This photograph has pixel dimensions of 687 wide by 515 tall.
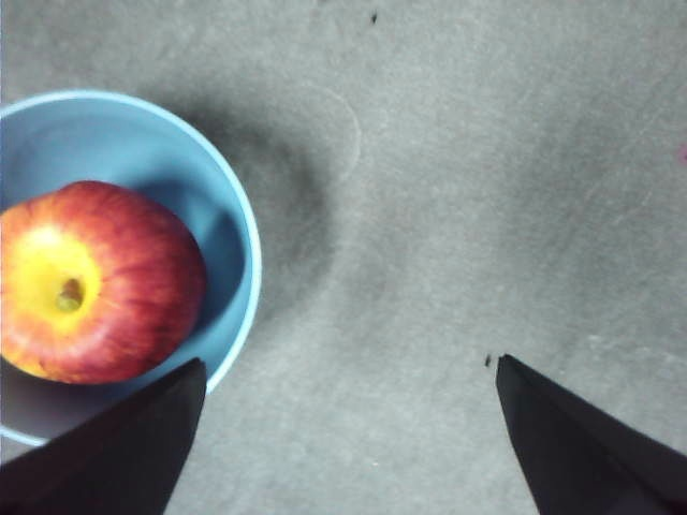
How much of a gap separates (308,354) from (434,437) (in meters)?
0.067

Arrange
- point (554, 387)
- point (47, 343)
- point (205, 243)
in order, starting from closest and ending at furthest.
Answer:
point (554, 387) → point (47, 343) → point (205, 243)

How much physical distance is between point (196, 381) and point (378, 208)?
0.127 metres

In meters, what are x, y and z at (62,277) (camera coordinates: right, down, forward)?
(-0.091, 0.007, 0.154)

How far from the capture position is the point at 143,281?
156 millimetres

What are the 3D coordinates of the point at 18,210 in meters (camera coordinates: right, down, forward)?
(-0.106, -0.014, 0.154)

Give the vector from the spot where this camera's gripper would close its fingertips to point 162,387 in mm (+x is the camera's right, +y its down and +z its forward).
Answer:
(-41, -2, -20)

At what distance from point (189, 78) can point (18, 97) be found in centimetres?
7.8

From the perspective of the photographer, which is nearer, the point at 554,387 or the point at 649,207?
the point at 554,387

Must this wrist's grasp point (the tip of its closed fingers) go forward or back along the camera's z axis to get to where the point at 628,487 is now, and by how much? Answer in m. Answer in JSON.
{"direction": "back", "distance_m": 0.050}

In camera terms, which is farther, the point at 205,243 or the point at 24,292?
the point at 205,243

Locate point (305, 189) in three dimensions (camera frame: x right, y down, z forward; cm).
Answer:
(-2.1, -3.1, 22.1)

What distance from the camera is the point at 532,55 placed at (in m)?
0.225

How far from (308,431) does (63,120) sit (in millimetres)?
159

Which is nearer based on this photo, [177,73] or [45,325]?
[45,325]

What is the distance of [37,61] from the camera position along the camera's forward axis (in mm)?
222

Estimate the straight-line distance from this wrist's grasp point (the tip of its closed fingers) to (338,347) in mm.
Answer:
95

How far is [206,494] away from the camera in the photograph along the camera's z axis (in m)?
0.213

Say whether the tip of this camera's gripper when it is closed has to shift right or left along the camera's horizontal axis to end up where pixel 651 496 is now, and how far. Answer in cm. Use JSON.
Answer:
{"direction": "right", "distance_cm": 4.1}

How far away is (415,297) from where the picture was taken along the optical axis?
8.62 inches

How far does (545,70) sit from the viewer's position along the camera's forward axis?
8.87 inches

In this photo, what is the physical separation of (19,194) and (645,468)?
221 millimetres

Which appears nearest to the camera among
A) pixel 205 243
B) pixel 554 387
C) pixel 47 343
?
pixel 554 387

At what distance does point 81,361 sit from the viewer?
6.03 inches

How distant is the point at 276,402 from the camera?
21.5 cm

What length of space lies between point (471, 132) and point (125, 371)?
173 mm

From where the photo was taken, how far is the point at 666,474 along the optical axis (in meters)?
0.071
